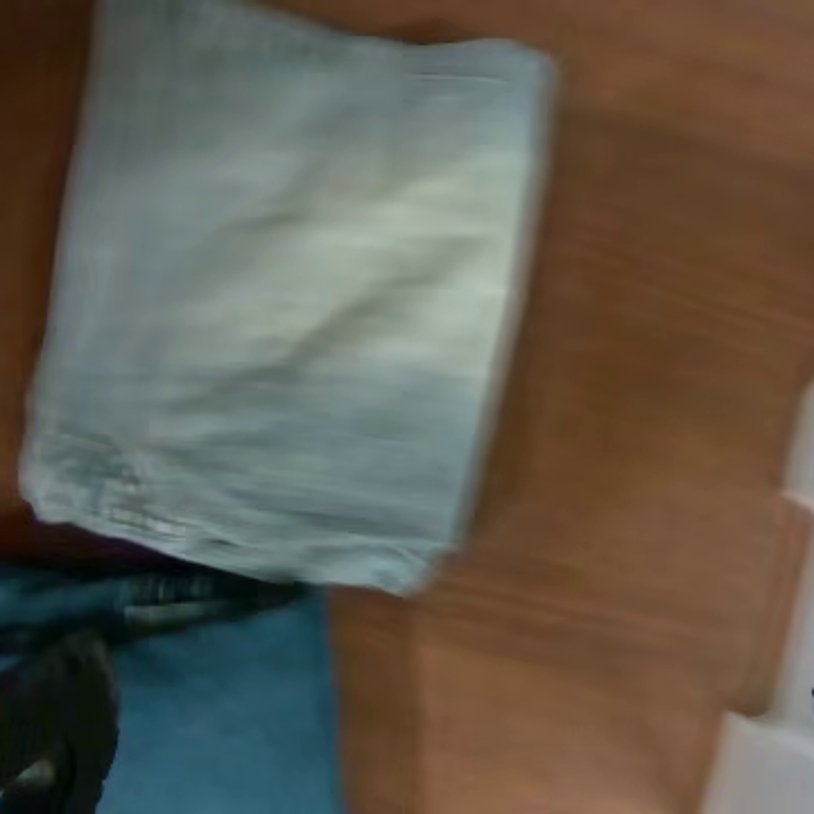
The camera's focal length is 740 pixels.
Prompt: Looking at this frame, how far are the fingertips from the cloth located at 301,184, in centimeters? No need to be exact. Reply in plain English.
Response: It measures 26 centimetres.

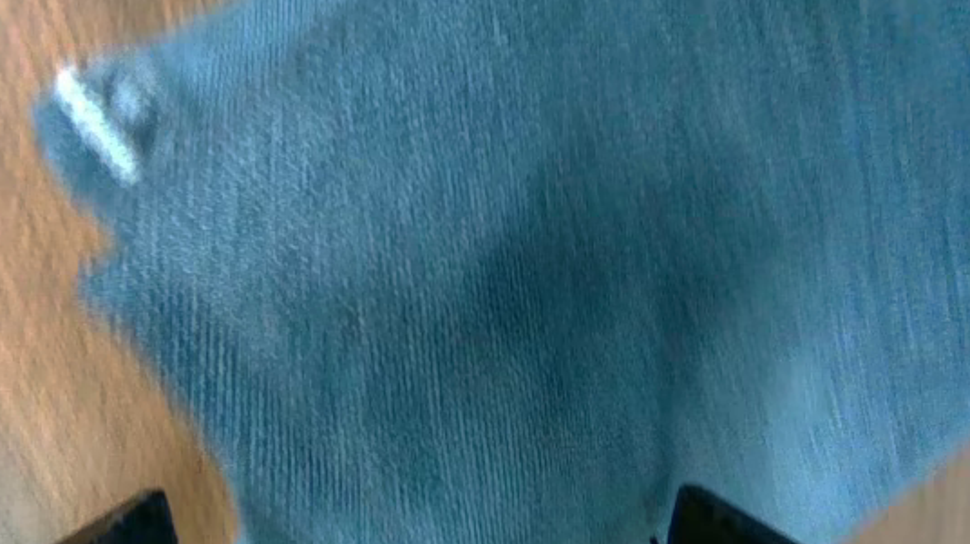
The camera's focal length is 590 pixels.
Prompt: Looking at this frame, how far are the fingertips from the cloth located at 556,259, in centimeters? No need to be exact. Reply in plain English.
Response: It measures 8 centimetres.

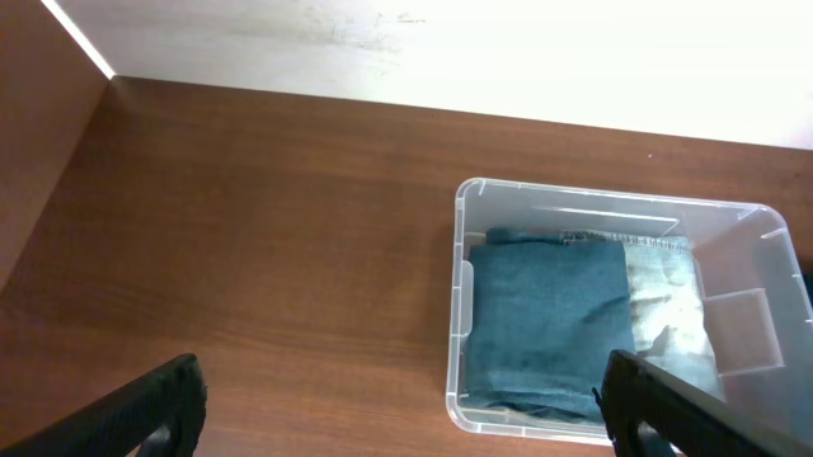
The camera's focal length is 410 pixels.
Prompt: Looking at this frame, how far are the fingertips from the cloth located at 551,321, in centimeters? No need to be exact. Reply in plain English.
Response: It measures 42 centimetres.

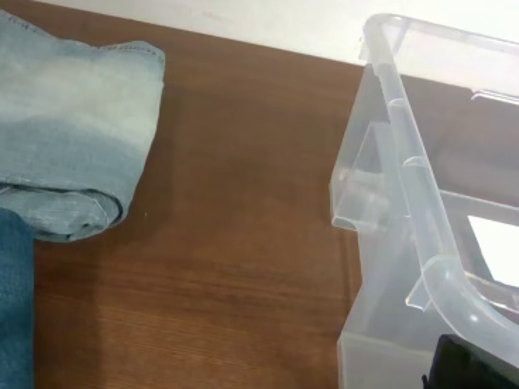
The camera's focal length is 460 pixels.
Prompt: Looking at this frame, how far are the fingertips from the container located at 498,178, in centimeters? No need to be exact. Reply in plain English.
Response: It measures 39 centimetres.

